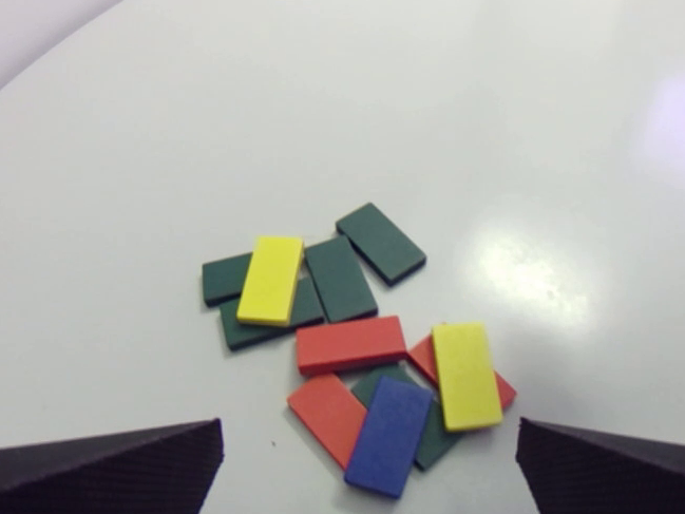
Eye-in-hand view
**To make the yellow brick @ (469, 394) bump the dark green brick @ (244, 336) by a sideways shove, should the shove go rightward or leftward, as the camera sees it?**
Leftward.

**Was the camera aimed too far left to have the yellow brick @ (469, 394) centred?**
Yes.

